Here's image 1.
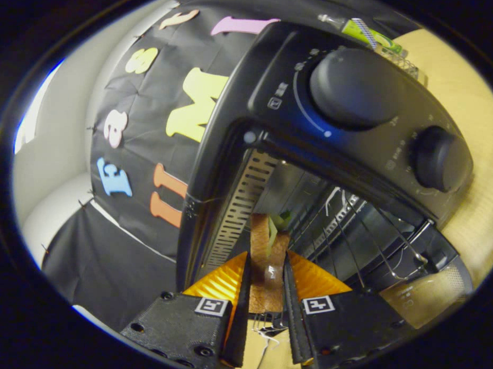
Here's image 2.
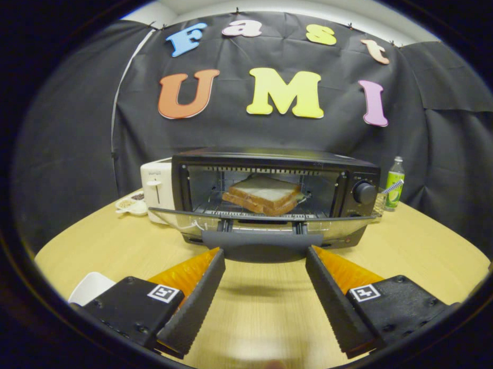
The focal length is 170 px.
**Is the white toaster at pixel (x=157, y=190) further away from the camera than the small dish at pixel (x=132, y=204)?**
No.

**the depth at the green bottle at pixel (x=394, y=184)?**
38.2 cm.

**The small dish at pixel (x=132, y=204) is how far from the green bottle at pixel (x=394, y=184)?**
77.7 cm.

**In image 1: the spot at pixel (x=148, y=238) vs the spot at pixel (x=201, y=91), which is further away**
The spot at pixel (x=148, y=238).

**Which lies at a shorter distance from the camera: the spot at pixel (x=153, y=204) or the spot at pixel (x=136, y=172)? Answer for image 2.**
The spot at pixel (x=153, y=204).

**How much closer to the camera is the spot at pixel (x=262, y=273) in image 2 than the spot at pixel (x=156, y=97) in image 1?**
42.2 cm.

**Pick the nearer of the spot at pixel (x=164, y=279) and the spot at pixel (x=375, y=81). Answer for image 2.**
The spot at pixel (x=164, y=279).

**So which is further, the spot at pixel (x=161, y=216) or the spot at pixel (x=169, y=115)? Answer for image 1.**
The spot at pixel (x=161, y=216).

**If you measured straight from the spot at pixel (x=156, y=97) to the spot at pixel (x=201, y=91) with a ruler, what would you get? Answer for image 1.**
28.1 cm.

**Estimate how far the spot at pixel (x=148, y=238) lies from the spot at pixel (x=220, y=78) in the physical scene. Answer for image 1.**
104.0 cm.

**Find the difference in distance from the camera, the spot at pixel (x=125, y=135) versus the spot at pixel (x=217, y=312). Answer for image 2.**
59.0 cm.

